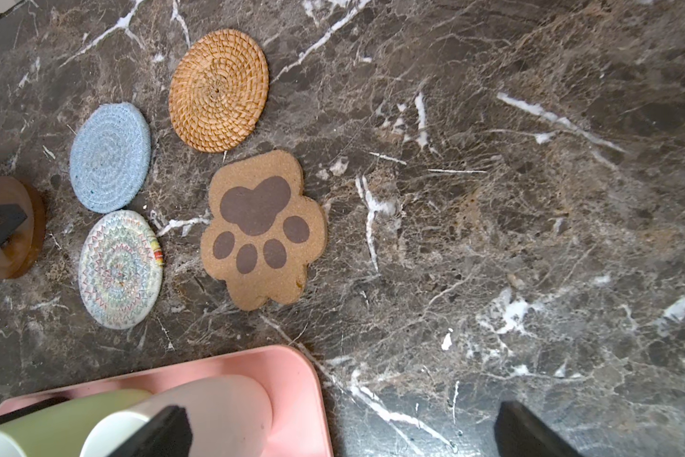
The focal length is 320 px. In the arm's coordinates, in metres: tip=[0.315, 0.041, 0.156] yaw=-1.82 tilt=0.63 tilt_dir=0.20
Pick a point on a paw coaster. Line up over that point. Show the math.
Paw coaster: at (265, 233)
Where the gripper would land: (404, 333)
Offset right in the image ~ -0.112 m
Offset up in the image ~ 0.071 m
Image right, in the arm's axes = (cos(yaw), sin(yaw)) = (cos(-1.82), sin(-1.82)) = (-0.247, -0.969)
Image up, in the arm's axes = (-sin(yaw), cos(yaw)) = (0.969, -0.247)
Move = offset right * image right + offset up * image up = -0.112 * (-0.247, -0.969) + 0.071 * (0.969, -0.247) = (0.096, 0.091) m
Goal = tip + move = (0.315, 0.041) + (0.096, 0.091) = (0.411, 0.132) m
Length of the move = sqrt(0.096**2 + 0.091**2) = 0.132 m
Lined up already (within 0.02 m)? 0.132 >= 0.02, so no
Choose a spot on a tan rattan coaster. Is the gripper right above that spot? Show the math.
Tan rattan coaster: at (218, 92)
Where the gripper would land: (404, 333)
Offset right in the image ~ -0.165 m
Offset up in the image ~ 0.192 m
Image right, in the arm's axes = (cos(yaw), sin(yaw)) = (cos(-1.82), sin(-1.82)) = (-0.247, -0.969)
Image up, in the arm's axes = (-sin(yaw), cos(yaw)) = (0.969, -0.247)
Move = offset right * image right + offset up * image up = -0.165 * (-0.247, -0.969) + 0.192 * (0.969, -0.247) = (0.227, 0.112) m
Goal = tip + move = (0.315, 0.041) + (0.227, 0.112) = (0.542, 0.153) m
Length of the move = sqrt(0.227**2 + 0.112**2) = 0.253 m
Lined up (within 0.02 m)? 0.253 >= 0.02, so no
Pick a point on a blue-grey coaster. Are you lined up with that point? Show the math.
Blue-grey coaster: at (110, 152)
Where the gripper would land: (404, 333)
Offset right in the image ~ -0.291 m
Offset up in the image ~ 0.152 m
Image right, in the arm's axes = (cos(yaw), sin(yaw)) = (cos(-1.82), sin(-1.82)) = (-0.247, -0.969)
Image up, in the arm's axes = (-sin(yaw), cos(yaw)) = (0.969, -0.247)
Move = offset right * image right + offset up * image up = -0.291 * (-0.247, -0.969) + 0.152 * (0.969, -0.247) = (0.219, 0.244) m
Goal = tip + move = (0.315, 0.041) + (0.219, 0.244) = (0.534, 0.285) m
Length of the move = sqrt(0.219**2 + 0.244**2) = 0.328 m
Lined up (within 0.02 m)? 0.328 >= 0.02, so no
